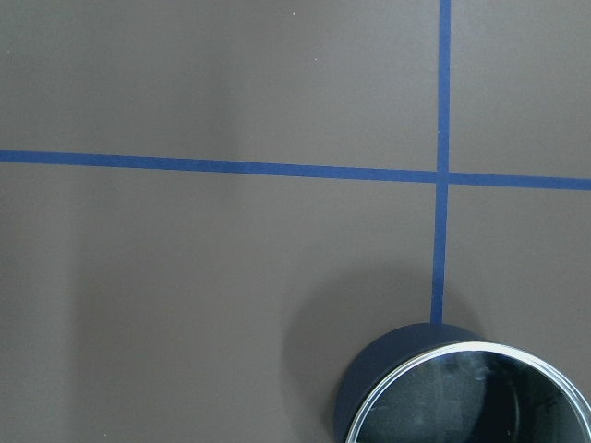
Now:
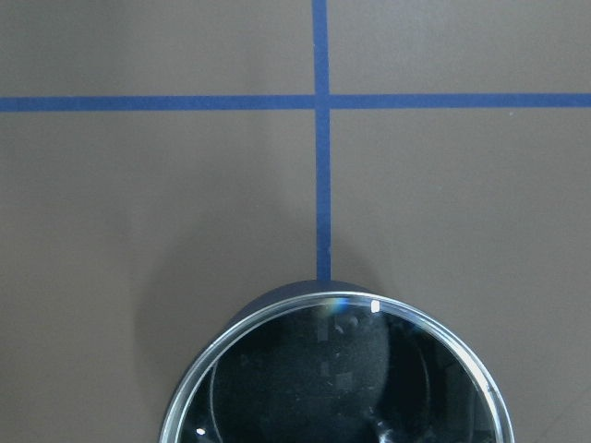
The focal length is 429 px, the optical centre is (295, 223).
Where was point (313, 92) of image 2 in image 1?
[435, 169]
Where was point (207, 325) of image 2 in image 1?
[339, 353]
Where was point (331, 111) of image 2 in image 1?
[449, 185]
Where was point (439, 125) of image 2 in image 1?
[535, 202]
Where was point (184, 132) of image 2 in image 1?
[330, 196]
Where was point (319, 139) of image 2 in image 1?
[438, 208]
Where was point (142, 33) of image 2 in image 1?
[301, 116]
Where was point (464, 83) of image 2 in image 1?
[557, 168]
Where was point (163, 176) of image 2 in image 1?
[312, 231]
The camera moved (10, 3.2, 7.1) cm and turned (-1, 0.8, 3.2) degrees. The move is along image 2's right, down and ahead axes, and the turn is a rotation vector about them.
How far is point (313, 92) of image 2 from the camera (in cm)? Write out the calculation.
In image 1: (435, 169)
Lens distortion: small
Without the rotation = (435, 169) rotated by (1, -0.8, -3.2) degrees = (425, 154)
Parallax in x = 425 - 313 = 112 px
Pixels from centre = 425 - 295 = 130 px
Depth = (focal length * move right - pixels from centre * move ahead) / parallax = (429 * 10 - 130 * 7.1) / 112 = (4290 - 923) / 112 = 3367 / 112 = 30.1 cm
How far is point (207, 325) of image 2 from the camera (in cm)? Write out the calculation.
In image 1: (339, 353)
Lens distortion: small
Without the rotation = (339, 353) rotated by (1, -0.8, -3.2) degrees = (340, 342)
Parallax in x = 340 - 207 = 133 px
Pixels from centre = 340 - 295 = 45 px
Depth = (focal length * move right - pixels from centre * move ahead) / parallax = (429 * 10 - 45 * 7.1) / 133 = (4290 - 319.5) / 133 = 3970.5 / 133 = 29.9 cm
